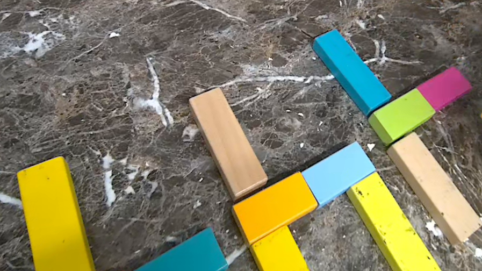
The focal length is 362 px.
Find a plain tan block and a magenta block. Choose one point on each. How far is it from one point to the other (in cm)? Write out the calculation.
Plain tan block: at (228, 142), depth ≈ 29.4 cm
Magenta block: at (445, 87), depth ≈ 36.9 cm
Difference in the image plane ≈ 21.4 cm
Depth difference = 36.9 - 29.4 = 7.5 cm
Distance = √(difference in the image plane² + depth difference²) = √(21.4² + 7.5²) = 22.7 cm
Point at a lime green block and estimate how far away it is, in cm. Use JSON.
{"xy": [400, 114], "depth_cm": 34.0}
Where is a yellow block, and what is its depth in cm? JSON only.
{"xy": [58, 229], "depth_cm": 23.9}
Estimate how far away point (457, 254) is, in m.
0.298
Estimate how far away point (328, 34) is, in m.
0.374
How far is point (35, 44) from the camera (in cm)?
32.1
